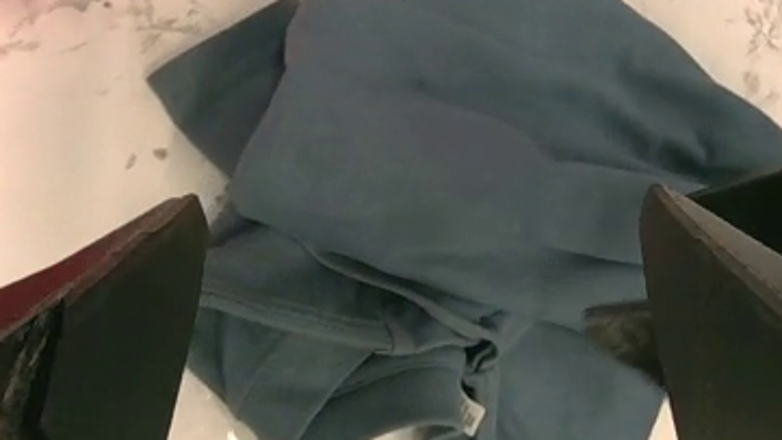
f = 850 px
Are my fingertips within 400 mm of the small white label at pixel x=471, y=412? Yep.
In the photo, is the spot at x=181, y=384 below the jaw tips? Yep.
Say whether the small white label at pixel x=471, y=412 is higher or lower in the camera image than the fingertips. Lower.
